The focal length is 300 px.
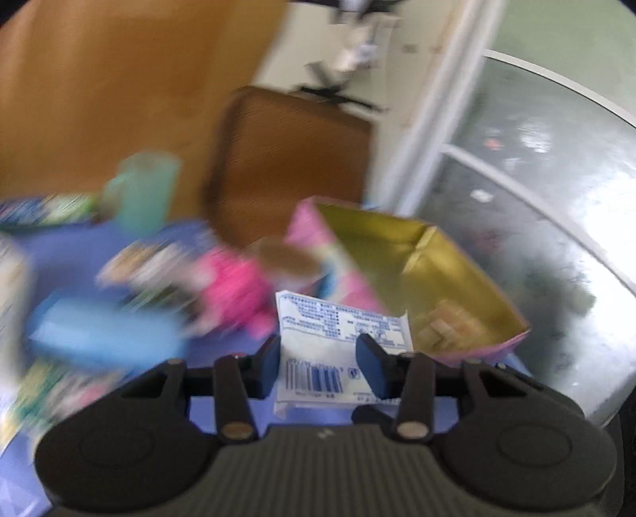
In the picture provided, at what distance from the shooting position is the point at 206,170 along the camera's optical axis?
44.3 centimetres

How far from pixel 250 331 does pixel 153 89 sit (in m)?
0.374

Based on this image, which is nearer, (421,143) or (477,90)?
(477,90)

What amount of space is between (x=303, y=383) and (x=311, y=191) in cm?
48.7

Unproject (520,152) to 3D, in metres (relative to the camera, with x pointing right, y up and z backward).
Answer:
(0.405, 0.247, -0.476)

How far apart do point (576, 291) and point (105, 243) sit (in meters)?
0.782

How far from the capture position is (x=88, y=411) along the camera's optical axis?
0.171 feet

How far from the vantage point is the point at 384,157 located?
687 millimetres

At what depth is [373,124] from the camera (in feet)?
1.889

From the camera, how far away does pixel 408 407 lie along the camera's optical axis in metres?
0.069

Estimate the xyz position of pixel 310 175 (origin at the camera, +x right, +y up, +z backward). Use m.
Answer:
(-0.027, 0.186, -0.549)

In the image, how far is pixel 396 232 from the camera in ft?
1.859

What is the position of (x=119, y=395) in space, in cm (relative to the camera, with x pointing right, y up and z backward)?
(-5.8, -3.5, -6.3)

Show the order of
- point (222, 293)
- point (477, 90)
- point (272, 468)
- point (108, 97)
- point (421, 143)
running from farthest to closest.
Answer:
point (421, 143)
point (477, 90)
point (108, 97)
point (222, 293)
point (272, 468)

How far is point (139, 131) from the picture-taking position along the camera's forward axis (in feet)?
1.145

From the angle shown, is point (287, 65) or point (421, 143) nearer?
point (287, 65)

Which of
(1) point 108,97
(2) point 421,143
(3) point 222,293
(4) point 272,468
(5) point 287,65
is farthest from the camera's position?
(2) point 421,143

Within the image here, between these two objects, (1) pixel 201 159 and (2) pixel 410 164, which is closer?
(1) pixel 201 159

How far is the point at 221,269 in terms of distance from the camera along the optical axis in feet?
0.822

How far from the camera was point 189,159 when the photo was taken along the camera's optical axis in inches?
16.81

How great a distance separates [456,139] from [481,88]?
147mm

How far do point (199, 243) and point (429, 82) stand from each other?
642mm

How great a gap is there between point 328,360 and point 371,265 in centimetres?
36.3
